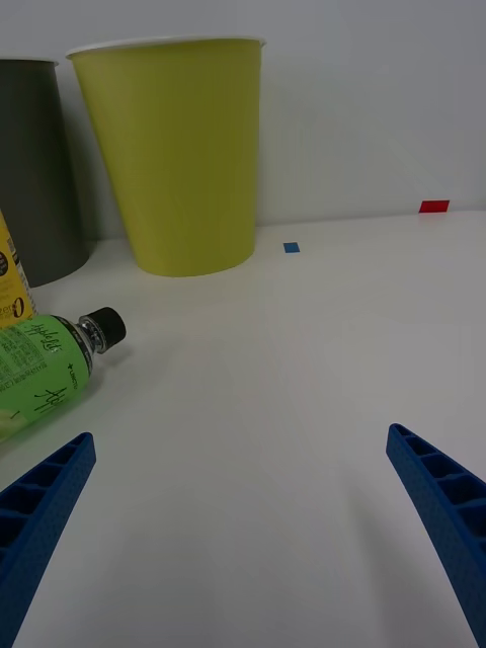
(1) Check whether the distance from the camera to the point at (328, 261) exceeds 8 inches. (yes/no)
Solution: Yes.
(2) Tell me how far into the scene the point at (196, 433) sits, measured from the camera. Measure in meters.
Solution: Roughly 0.252 meters from the viewpoint.
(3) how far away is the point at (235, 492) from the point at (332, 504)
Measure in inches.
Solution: Just about 2.0 inches.
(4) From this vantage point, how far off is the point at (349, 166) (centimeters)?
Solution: 57.8 centimeters or so.
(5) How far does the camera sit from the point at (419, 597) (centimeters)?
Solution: Close to 16.4 centimeters.
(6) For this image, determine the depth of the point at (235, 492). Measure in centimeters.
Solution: About 21.4 centimeters from the camera.
